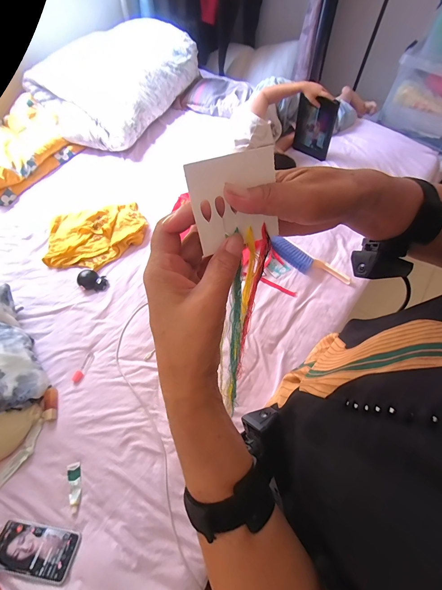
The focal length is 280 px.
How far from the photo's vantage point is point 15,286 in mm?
917

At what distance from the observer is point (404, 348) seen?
23.1 centimetres

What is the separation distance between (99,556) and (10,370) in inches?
18.19

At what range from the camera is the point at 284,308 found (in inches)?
35.53

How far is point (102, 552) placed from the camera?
0.571 metres

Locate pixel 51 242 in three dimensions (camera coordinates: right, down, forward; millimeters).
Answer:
(-610, -190, 992)

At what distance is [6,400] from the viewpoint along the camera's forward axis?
2.149 feet

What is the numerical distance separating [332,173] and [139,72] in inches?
60.87

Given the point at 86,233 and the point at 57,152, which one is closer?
the point at 86,233

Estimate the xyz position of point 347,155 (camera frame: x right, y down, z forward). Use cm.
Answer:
(56.6, -62.5, 123.4)

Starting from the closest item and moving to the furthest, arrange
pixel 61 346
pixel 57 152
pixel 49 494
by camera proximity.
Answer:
pixel 49 494 < pixel 61 346 < pixel 57 152

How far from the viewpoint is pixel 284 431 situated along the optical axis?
0.317m

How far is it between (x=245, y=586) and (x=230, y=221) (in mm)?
255

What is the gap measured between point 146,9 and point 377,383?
2.148 metres

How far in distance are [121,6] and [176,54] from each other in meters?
0.551

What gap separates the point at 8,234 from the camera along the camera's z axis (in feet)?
3.426

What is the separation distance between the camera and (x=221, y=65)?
1.694 m

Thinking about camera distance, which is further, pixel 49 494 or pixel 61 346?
pixel 61 346

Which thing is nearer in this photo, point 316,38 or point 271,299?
point 271,299

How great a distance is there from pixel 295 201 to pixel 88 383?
75.4 cm

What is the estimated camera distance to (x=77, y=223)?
1.023 meters

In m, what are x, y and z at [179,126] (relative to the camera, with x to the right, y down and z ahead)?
(-0.205, -0.841, 1.374)

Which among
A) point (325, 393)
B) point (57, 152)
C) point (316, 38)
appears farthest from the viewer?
point (316, 38)
